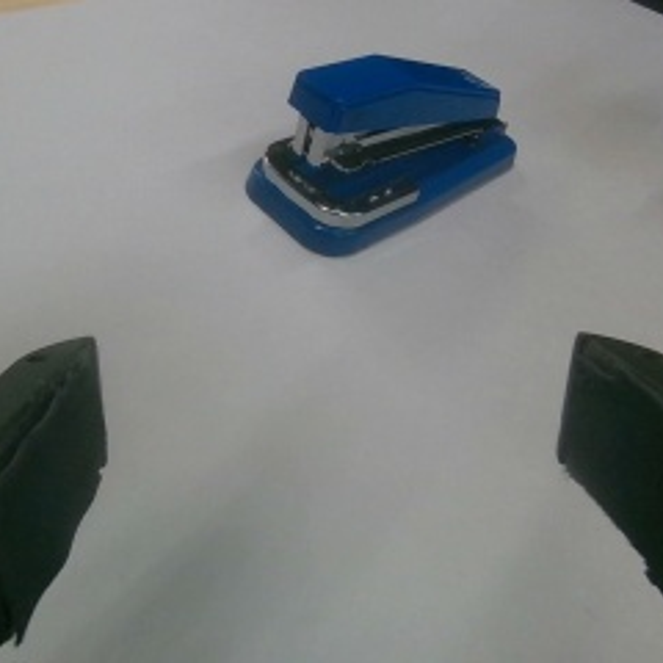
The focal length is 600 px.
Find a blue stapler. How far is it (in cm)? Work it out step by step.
Location: (401, 142)
Opposite edges: (334, 64), (413, 223)
Size in the image = √((413 − 334)² + (223 − 64)²) = 178 px
Real size ≈ 6.8 cm
Distance = focal length × real size ÷ size in the image = 600 × 6.8 ÷ 178 = 22.9 cm
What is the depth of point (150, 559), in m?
0.143
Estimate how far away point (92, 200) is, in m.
0.225
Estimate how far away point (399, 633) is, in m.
0.140
